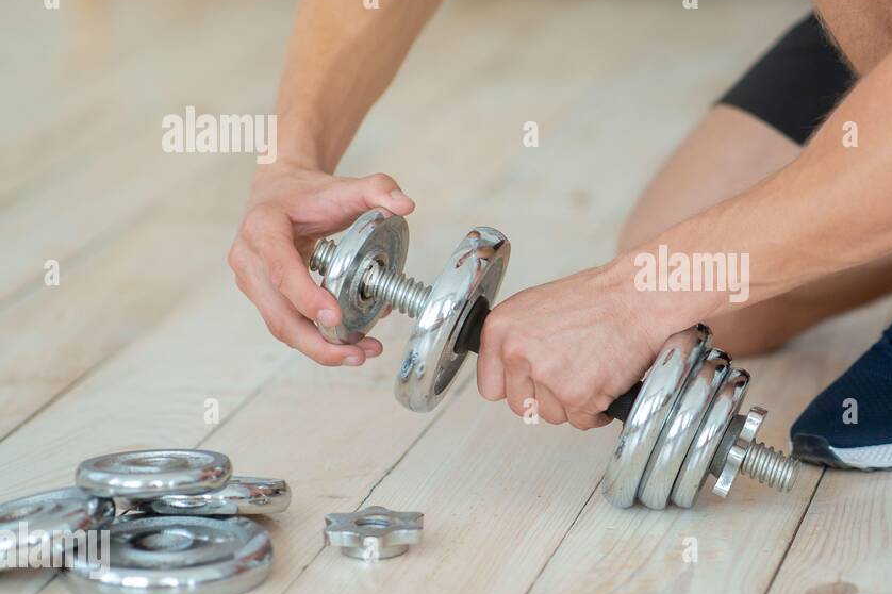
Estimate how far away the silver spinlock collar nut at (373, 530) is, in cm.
111.4
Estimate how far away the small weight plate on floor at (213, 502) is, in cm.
112.4
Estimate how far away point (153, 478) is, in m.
1.07
